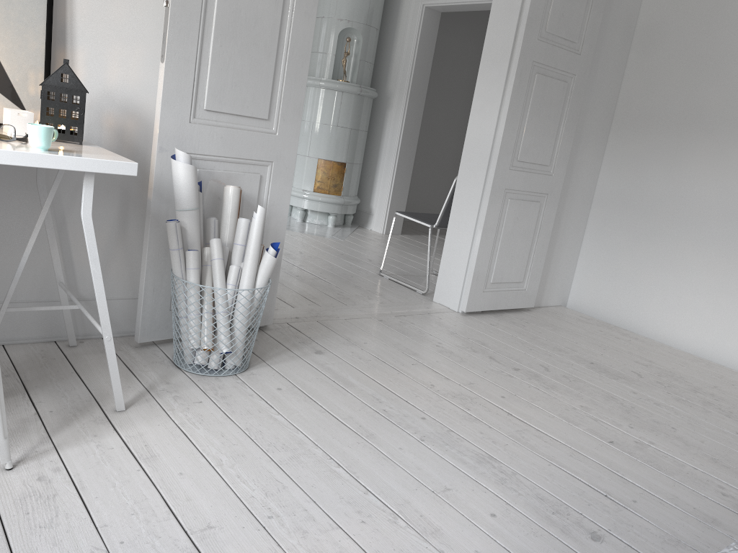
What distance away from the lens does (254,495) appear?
5.50ft

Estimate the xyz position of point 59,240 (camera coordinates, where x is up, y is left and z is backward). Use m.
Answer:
(0.13, 1.14, -2.35)

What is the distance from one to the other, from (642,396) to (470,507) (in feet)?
4.95

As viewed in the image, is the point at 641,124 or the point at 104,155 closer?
the point at 104,155

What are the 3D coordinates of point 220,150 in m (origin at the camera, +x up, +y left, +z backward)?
(0.49, 0.58, -2.51)

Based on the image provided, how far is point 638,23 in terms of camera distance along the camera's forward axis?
413 centimetres

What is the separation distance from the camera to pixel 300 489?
5.70 ft

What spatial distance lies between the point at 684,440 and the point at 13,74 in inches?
109

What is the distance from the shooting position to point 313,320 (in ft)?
10.5

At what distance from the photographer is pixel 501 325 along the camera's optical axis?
12.3 feet

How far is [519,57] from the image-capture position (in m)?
3.47

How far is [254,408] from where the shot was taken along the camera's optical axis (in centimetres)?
216

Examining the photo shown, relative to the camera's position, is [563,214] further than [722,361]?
Yes

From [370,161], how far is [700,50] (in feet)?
10.7

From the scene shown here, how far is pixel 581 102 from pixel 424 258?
192 centimetres

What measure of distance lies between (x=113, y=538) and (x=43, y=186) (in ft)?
4.25

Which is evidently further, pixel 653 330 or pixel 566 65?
pixel 653 330

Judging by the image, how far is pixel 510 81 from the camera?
3510 mm

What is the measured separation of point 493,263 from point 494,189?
1.52 feet

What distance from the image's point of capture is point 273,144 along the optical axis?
269 cm

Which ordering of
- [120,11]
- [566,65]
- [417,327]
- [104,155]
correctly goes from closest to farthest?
[104,155]
[120,11]
[417,327]
[566,65]

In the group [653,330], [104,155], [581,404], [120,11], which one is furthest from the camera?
[653,330]

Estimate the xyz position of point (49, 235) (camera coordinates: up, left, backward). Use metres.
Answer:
(0.14, 1.13, -2.25)
